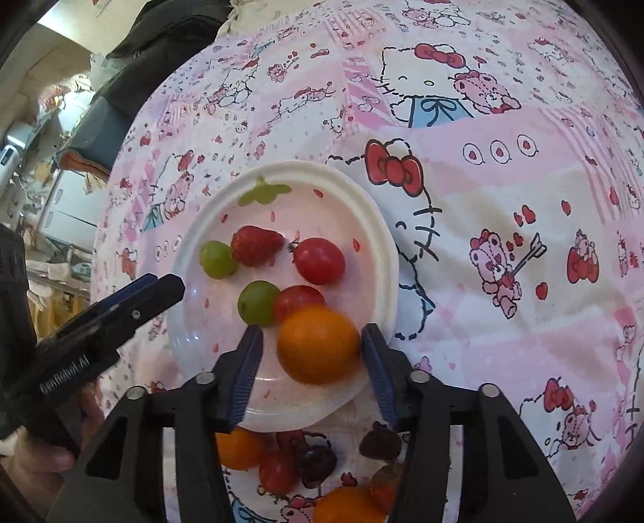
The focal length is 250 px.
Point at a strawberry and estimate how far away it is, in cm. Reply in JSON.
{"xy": [253, 246], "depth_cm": 17.9}
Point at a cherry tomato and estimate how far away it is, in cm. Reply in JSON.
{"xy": [318, 258], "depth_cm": 14.8}
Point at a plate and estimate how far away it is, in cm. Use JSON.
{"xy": [302, 200], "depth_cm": 18.3}
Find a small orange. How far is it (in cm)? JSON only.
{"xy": [318, 342], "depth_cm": 10.1}
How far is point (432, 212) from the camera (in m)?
0.133
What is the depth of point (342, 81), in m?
0.192
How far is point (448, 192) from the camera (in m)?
0.127
